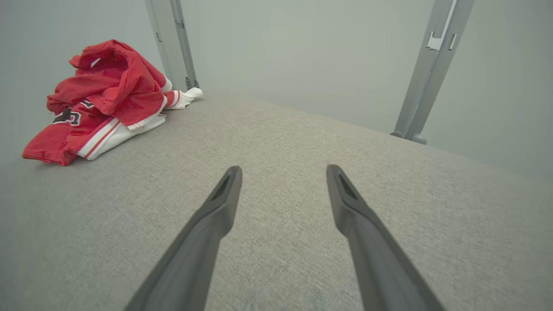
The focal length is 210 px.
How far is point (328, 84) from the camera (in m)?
0.692
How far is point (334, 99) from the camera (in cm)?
70.3
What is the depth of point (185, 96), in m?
0.483
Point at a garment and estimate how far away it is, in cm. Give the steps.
Position in the image: (104, 99)
Edges: (76, 55), (121, 142)
Span in pixels = sqrt((121 - 76)^2 + (142 - 55)^2) = 98 px
True span ≈ 15.0 cm
Depth = focal length * true span / span in pixels = 210 * 15.0 / 98 = 32.1 cm
